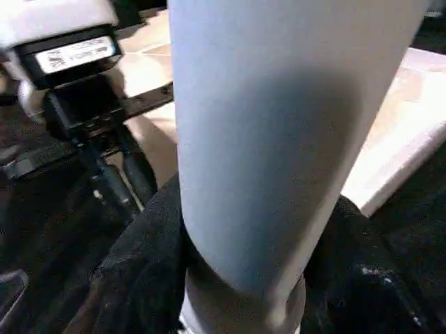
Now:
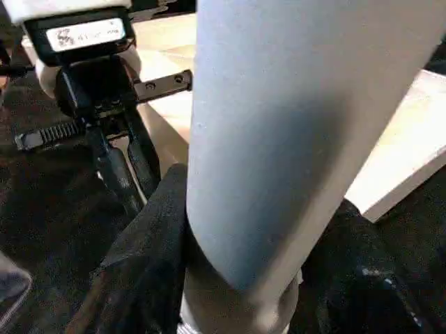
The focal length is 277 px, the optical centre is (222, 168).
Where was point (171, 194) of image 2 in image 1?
on the gripper
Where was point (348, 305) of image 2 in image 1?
on the gripper
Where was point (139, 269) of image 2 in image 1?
on the gripper
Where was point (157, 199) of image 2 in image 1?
on the gripper
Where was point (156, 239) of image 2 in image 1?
on the gripper
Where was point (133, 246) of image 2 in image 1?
on the gripper
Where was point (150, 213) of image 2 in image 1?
on the gripper
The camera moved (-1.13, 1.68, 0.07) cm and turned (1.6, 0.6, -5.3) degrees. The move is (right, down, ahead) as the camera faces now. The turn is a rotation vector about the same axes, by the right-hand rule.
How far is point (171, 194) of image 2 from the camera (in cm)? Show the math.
Match in image 1: it moves with the camera, so can't triangulate
Estimated depth ≈ 8.6 cm
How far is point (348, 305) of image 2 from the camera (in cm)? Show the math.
Match in image 1: it moves with the camera, so can't triangulate
Estimated depth ≈ 6.7 cm
